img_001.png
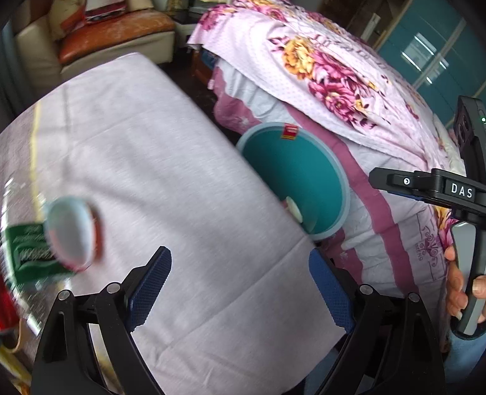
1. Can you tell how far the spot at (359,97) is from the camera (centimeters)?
29.9
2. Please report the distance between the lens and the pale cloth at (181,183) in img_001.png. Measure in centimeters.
19.5
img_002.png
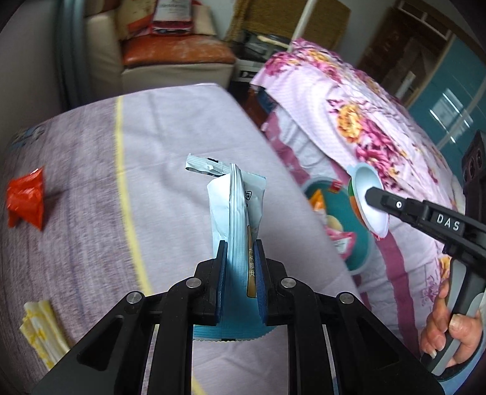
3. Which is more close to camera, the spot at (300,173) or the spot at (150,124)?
spot at (150,124)
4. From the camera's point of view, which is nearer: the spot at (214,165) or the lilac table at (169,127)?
spot at (214,165)
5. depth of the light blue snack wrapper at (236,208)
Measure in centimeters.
11.4
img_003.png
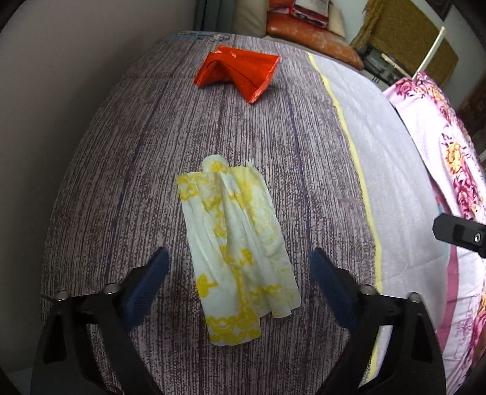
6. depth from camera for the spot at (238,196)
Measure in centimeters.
13.8
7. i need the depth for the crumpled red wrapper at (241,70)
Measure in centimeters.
18.8
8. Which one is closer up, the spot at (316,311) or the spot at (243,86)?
spot at (316,311)
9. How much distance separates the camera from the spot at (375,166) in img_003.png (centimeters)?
21.9
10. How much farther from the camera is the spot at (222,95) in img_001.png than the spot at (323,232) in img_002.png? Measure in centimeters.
31.1
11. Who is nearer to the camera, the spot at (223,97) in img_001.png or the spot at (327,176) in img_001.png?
spot at (327,176) in img_001.png
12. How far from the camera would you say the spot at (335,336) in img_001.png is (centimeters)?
16.3
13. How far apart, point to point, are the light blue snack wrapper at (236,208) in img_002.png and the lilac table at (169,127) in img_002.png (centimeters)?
25.5
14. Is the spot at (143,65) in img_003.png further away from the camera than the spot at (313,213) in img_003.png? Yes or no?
yes
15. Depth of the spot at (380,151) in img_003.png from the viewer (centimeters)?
23.8
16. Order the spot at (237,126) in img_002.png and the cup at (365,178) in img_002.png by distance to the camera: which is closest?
cup at (365,178) in img_002.png
